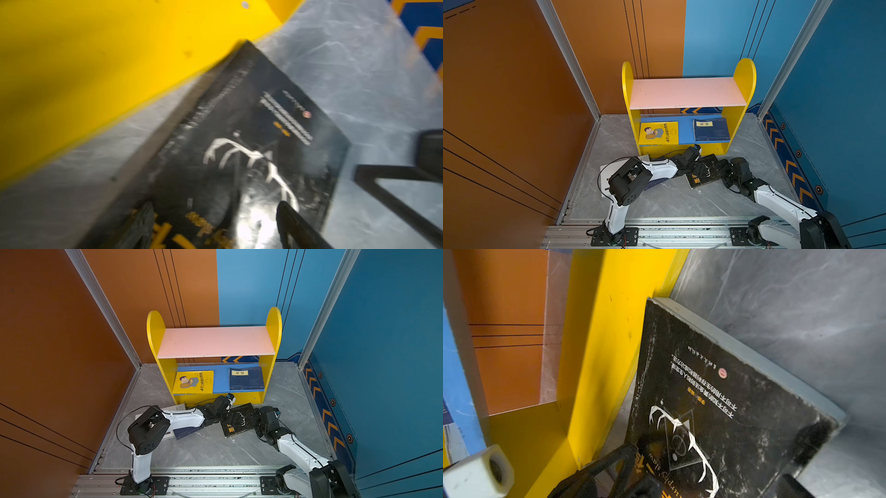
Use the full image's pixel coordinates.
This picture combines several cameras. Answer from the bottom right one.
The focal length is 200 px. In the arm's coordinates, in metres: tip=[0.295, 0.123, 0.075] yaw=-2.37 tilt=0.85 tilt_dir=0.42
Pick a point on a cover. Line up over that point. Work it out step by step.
Cover: at (732, 413)
Where the gripper would land: (737, 444)
Error right in the picture ≈ -0.004 m
Error up in the picture ≈ 0.018 m
Picture right, in the arm's axes = (cos(yaw), sin(yaw)) = (cos(-2.37), sin(-2.37)) = (-0.717, -0.697)
Picture up, in the arm's axes = (-sin(yaw), cos(yaw)) = (0.697, -0.717)
Move = error right · picture right + error up · picture up = -0.004 · (-0.717, -0.697) + 0.018 · (0.697, -0.717) = (0.015, -0.010) m
New position = tip + move = (0.295, 0.123) + (0.015, -0.010) = (0.310, 0.113) m
Length of the move = √(0.015² + (-0.010)²) = 0.018 m
Lined up to begin with (within 0.02 m)? 0.018 < 0.02, so yes
